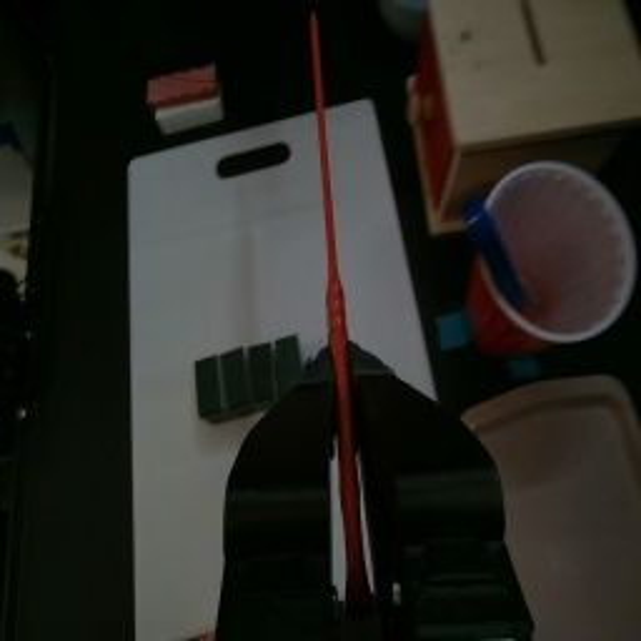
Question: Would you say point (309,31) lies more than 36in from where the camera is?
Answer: No

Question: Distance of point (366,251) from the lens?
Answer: Maybe 38.0cm.

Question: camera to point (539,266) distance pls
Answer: Point (539,266) sits about 32.6cm away.

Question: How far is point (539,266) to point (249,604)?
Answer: Somewhere around 33.2cm.

